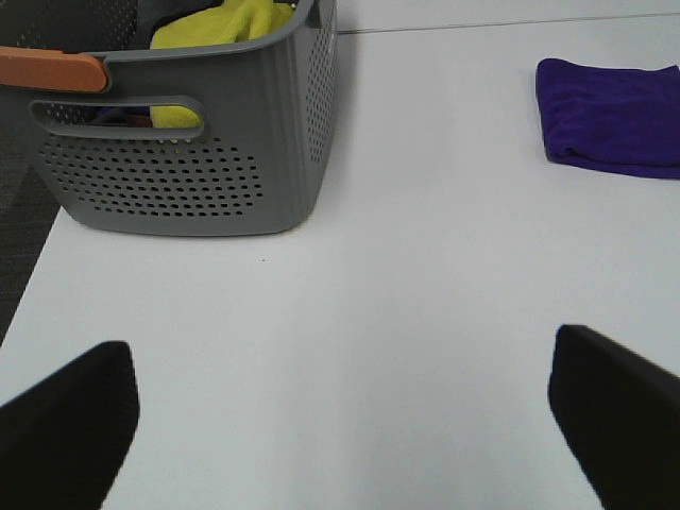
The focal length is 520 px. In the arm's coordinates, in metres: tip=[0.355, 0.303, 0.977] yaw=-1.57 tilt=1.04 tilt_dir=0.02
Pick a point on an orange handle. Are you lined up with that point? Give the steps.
Orange handle: at (53, 66)
Going straight down, the gripper lands: below the image
Error right in the image ≈ -0.175 m
Error up in the image ≈ 0.233 m
Image right, in the arm's axes = (cos(yaw), sin(yaw)) = (cos(-1.57), sin(-1.57)) = (0.001, -1.000)
Image up, in the arm's axes = (-sin(yaw), cos(yaw)) = (1.000, 0.001)
Move = error right × image right + error up × image up = -0.175 × (0.001, -1.000) + 0.233 × (1.000, 0.001) = (0.233, 0.175) m
Goal = tip + move = (0.355, 0.303) + (0.233, 0.175) = (0.588, 0.478) m
Distance to move = √(0.233² + 0.175²) = 0.291 m
Lined up (within 0.02 m)? 0.291 ≥ 0.02, so no
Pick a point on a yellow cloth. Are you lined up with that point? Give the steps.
Yellow cloth: at (228, 26)
Going straight down, the gripper lands: below the image
Error right in the image ≈ -0.100 m
Error up in the image ≈ 0.395 m
Image right, in the arm's axes = (cos(yaw), sin(yaw)) = (cos(-1.57), sin(-1.57)) = (0.001, -1.000)
Image up, in the arm's axes = (-sin(yaw), cos(yaw)) = (1.000, 0.001)
Move = error right × image right + error up × image up = -0.100 × (0.001, -1.000) + 0.395 × (1.000, 0.001) = (0.395, 0.100) m
Goal = tip + move = (0.355, 0.303) + (0.395, 0.100) = (0.750, 0.403) m
Distance to move = √(0.395² + 0.100²) = 0.407 m
Lined up (within 0.02 m)? 0.407 ≥ 0.02, so no
